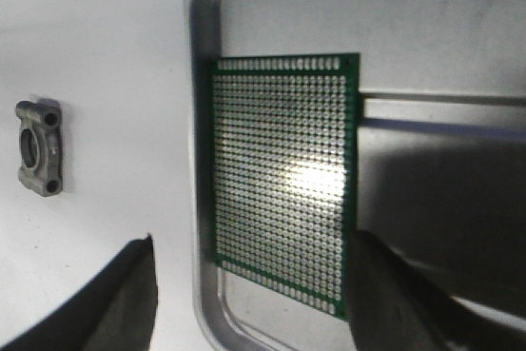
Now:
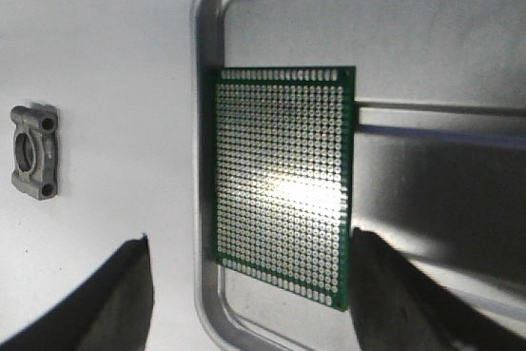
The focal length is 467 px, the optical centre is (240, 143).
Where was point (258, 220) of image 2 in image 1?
[257, 221]
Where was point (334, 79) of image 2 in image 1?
[336, 68]
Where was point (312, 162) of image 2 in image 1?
[313, 159]
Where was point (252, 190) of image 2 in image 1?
[251, 189]
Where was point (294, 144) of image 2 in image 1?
[294, 139]
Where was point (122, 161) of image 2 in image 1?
[122, 157]
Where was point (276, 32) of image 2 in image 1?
[274, 17]
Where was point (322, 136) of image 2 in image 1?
[324, 131]
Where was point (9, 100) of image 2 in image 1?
[14, 95]
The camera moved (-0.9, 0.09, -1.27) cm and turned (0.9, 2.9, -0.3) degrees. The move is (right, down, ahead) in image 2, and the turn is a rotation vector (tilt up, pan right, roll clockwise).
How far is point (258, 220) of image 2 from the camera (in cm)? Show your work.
Match in image 1: (257, 221)
Lens distortion: small
With the camera's turn undone = (257, 221) rotated by (-0.9, -2.9, 0.3) degrees = (233, 229)
Disparity in x = 233 − 258 = -25 px
Pixels from centre = 233 − 240 = -7 px
Depth = (focal length × move right − pixels from centre × move ahead) / disparity = (467 × (-0.9) − (-7) × (-1.27)) / (-25) = (-420.3 − 8.89) / (-25) = -429.19 / (-25) = 17.2 cm
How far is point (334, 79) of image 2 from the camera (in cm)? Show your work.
Match in image 1: (336, 68)
Lens distortion: small
With the camera's turn undone = (336, 68) rotated by (-0.9, -2.9, 0.3) degrees = (312, 77)
Disparity in x = 312 − 334 = -22 px
Pixels from centre = 312 − 240 = 72 px
Depth = (focal length × move right − pixels from centre × move ahead) / disparity = (467 × (-0.9) − 72 × (-1.27)) / (-22) = (-420.3 − (-91.44)) / (-22) = -328.86 / (-22) = 14.9 cm
